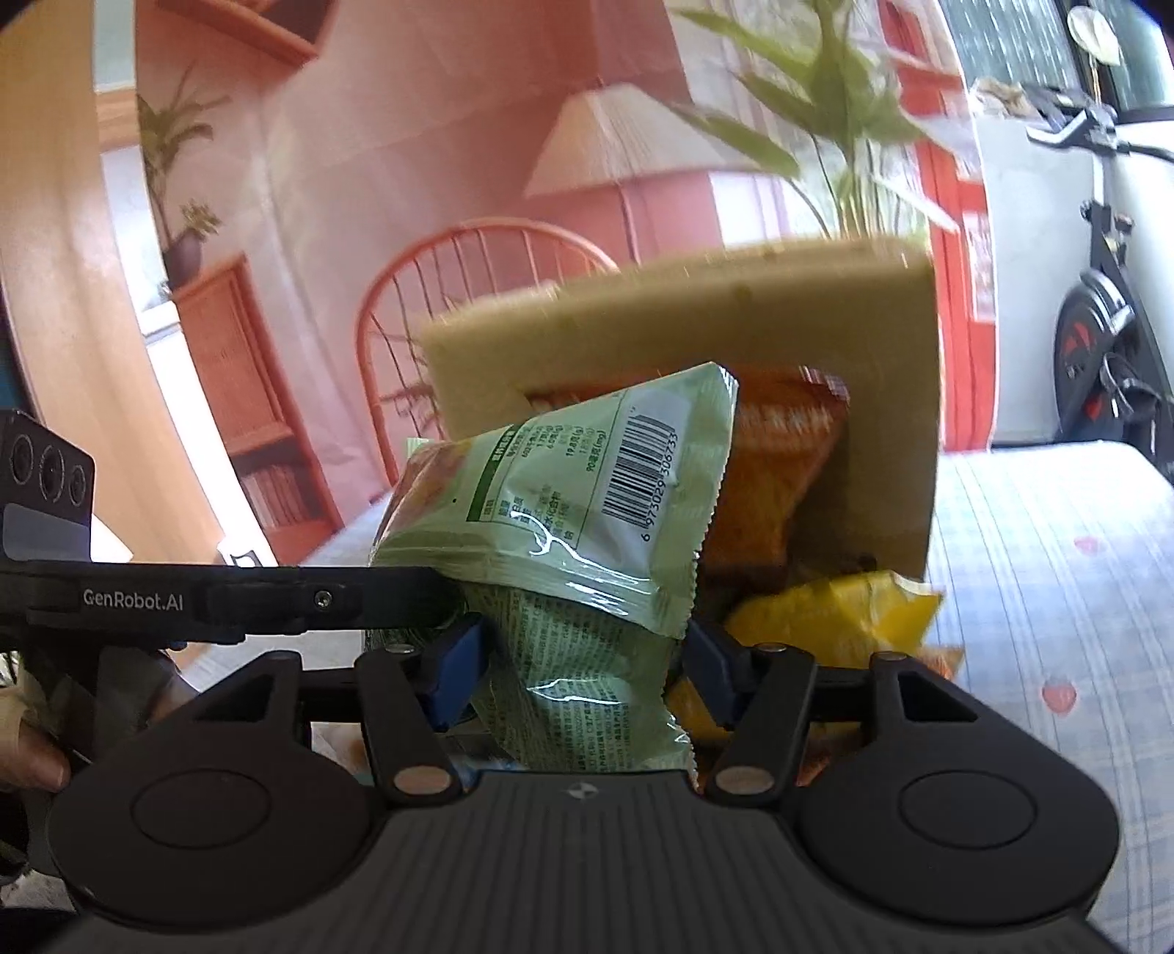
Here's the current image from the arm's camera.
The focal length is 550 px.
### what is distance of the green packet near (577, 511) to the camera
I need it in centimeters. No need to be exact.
14 cm

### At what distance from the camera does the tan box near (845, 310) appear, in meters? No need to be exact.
0.21 m

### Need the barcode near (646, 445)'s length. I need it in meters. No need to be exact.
0.03 m

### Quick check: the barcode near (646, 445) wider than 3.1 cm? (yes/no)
no

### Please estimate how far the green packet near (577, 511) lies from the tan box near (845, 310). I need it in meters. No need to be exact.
0.16 m

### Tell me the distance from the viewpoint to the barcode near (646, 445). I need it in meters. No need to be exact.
0.14 m

